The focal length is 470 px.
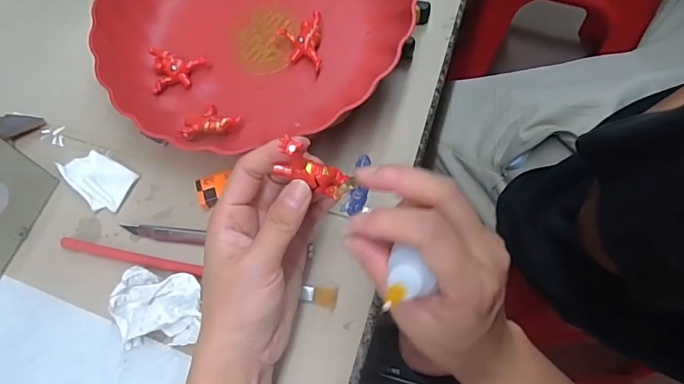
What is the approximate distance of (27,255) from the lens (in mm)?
335

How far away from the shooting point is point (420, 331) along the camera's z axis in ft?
0.765

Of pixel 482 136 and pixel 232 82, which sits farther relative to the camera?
pixel 482 136

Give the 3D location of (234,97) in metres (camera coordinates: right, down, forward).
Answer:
(-0.087, -0.077, 0.379)

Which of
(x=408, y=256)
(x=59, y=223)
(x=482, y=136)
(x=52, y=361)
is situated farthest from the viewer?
(x=482, y=136)

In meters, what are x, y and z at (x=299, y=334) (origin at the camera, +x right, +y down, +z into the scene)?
(-0.027, 0.091, 0.300)

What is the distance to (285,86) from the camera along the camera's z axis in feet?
1.232

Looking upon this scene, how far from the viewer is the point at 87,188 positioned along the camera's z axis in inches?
13.61

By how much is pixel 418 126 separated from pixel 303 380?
203 millimetres

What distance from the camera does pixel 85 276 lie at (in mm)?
322

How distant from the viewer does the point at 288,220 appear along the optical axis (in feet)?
0.830

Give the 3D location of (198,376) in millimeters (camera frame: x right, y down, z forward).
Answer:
(-75, 97, 244)

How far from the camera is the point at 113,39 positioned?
0.365m

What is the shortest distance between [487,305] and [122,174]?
10.92 inches

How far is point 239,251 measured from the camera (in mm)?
254

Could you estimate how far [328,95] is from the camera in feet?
1.204

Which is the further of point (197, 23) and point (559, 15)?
point (559, 15)

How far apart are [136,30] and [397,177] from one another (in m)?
0.283

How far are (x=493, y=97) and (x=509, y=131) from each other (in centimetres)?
5.5

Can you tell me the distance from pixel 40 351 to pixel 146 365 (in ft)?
0.234

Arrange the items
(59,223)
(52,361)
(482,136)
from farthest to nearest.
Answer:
(482,136), (59,223), (52,361)

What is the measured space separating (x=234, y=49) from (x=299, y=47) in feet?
0.198

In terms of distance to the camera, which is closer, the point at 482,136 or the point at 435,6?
the point at 435,6
